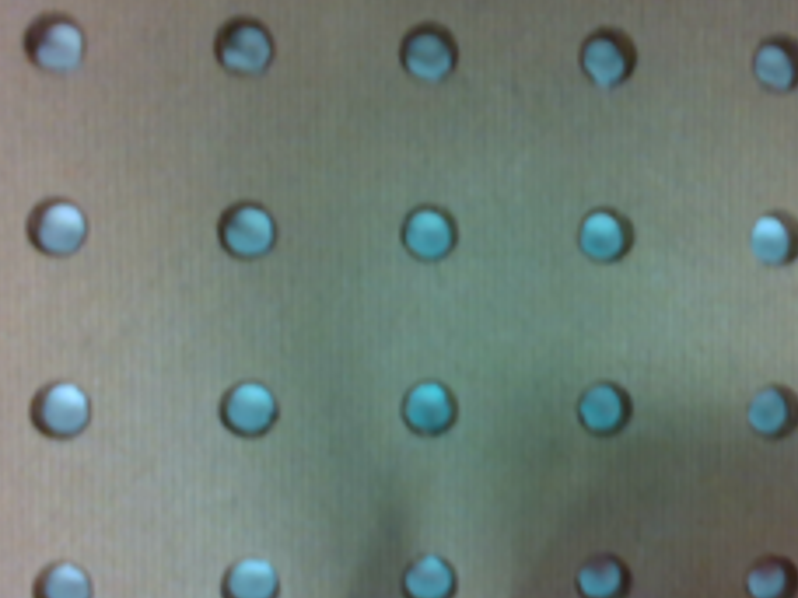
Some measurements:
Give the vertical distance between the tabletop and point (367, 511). 0.0cm
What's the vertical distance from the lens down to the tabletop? 15.4cm
